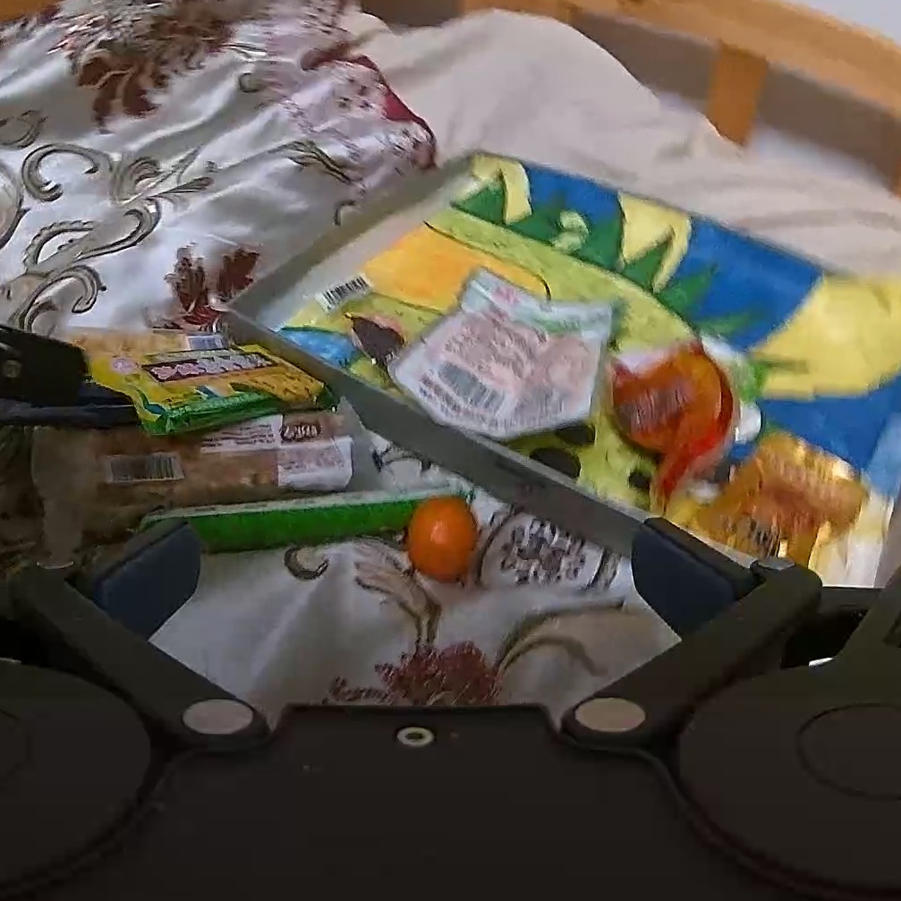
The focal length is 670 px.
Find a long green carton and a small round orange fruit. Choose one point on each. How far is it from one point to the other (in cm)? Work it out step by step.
Long green carton: at (310, 521), depth ≈ 26.2 cm
Small round orange fruit: at (442, 539), depth ≈ 25.4 cm
Gap in the image plane ≈ 5.3 cm
Depth gap = 26.2 − 25.4 = 0.8 cm
Distance = √(gap in the image plane² + depth gap²) = √(5.3² + 0.8²) = 5.4 cm
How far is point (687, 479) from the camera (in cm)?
22.8
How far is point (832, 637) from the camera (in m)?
0.074
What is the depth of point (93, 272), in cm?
33.9
